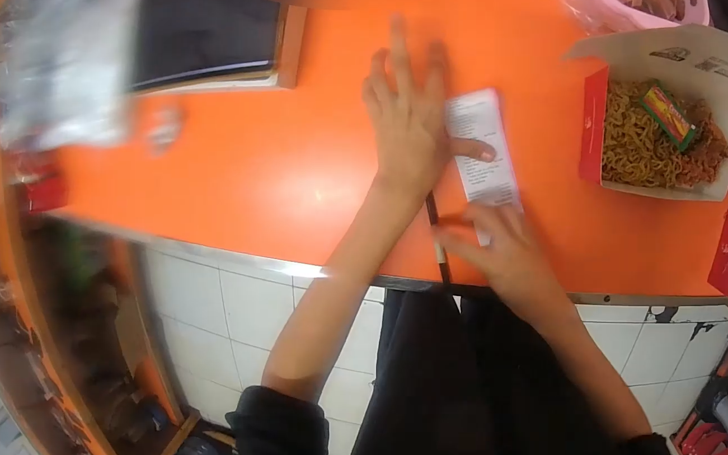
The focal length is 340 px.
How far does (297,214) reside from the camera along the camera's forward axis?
0.398 metres

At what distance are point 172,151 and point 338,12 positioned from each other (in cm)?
27.5

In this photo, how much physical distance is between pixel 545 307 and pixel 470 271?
102 mm

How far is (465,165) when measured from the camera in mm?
338

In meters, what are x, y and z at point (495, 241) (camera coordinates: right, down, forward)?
(0.122, 0.014, 0.304)

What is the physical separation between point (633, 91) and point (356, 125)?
304 mm

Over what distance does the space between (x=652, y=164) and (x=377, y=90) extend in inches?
11.34

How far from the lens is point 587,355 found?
0.271m

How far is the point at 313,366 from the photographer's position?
298 mm

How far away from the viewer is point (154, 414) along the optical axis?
161.6cm

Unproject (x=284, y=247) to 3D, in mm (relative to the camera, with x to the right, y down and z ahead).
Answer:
(-98, 24, 415)

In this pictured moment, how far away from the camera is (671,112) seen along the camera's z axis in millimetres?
226

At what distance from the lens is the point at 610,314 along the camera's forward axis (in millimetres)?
1175

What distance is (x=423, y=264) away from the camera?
37.4 centimetres

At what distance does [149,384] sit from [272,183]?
1.952 meters

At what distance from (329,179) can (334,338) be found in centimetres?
17.3

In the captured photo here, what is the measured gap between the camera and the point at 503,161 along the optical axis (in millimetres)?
329

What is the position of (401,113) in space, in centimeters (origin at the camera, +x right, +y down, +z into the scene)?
(3.1, -9.9, 28.6)
